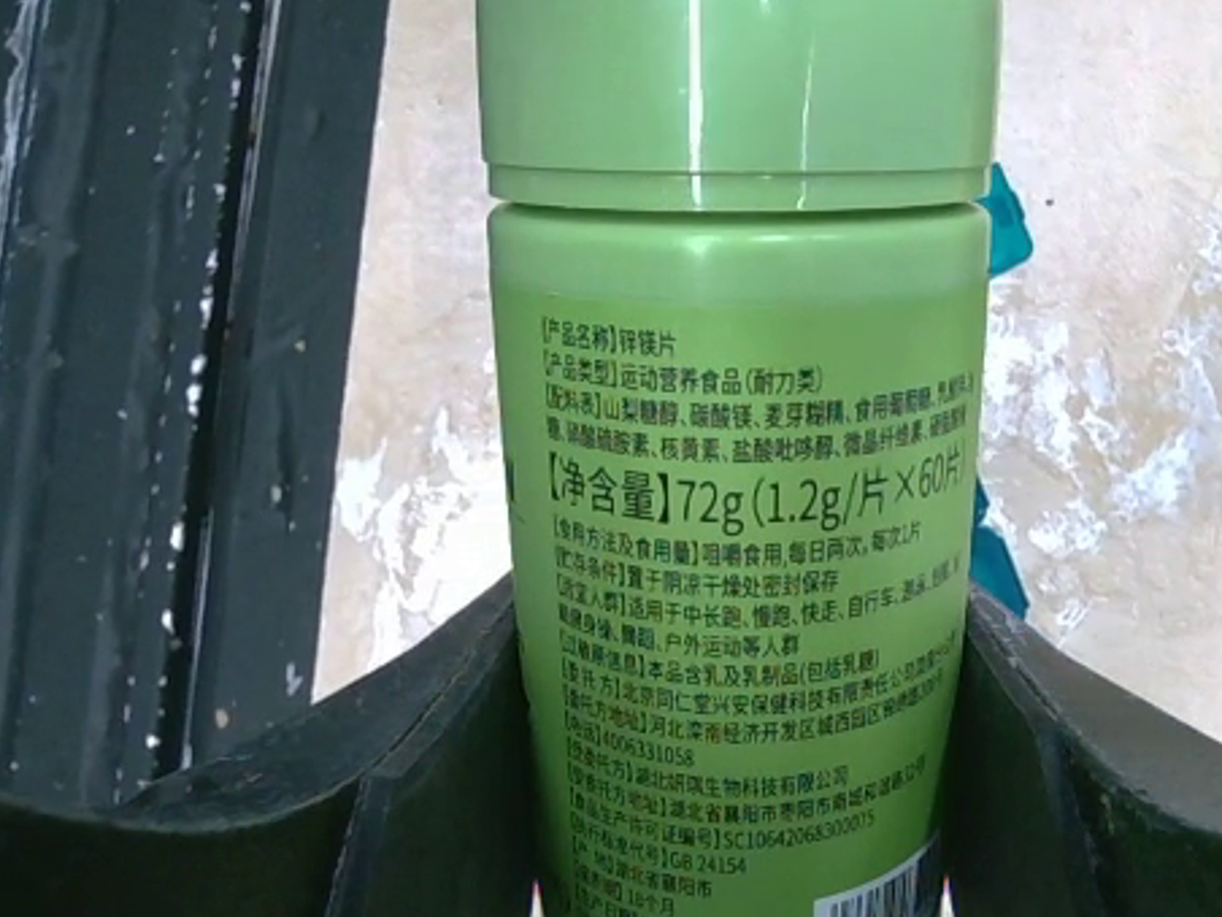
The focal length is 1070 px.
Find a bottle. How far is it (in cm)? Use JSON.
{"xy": [742, 155], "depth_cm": 8.2}
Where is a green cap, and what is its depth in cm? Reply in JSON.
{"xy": [639, 87], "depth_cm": 8.2}
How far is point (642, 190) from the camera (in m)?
0.084
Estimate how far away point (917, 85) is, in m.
0.085
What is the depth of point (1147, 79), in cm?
32.0
